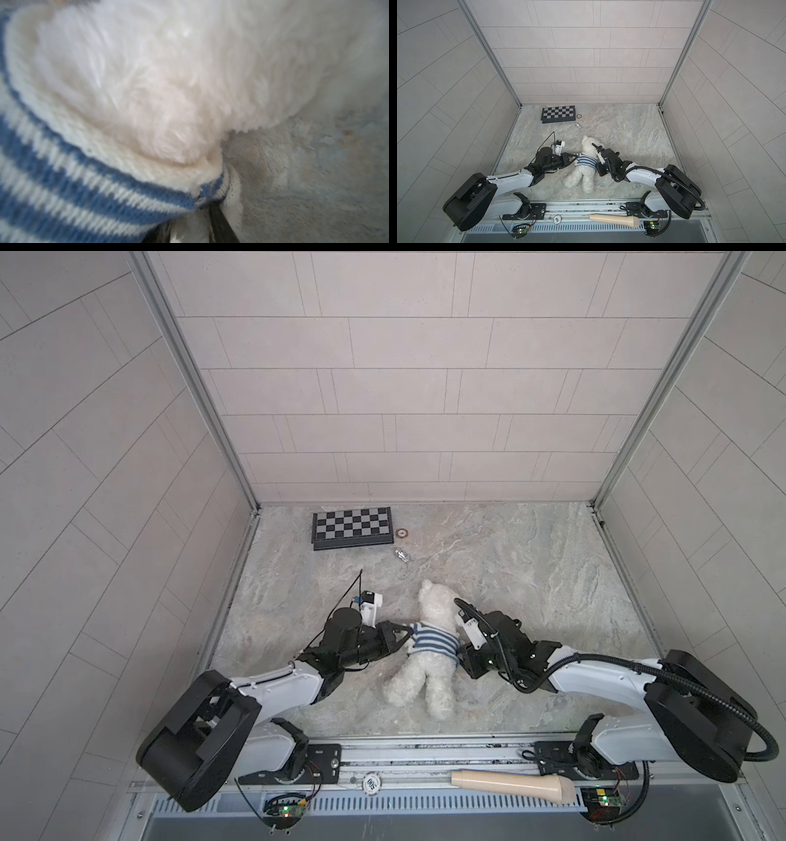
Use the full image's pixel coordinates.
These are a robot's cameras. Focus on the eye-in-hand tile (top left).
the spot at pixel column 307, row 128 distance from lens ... 10 cm.
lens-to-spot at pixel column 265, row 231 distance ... 10 cm.
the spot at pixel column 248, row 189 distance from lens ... 11 cm.
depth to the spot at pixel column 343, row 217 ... 9 cm.
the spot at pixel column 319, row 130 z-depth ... 10 cm.
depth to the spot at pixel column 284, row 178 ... 10 cm.
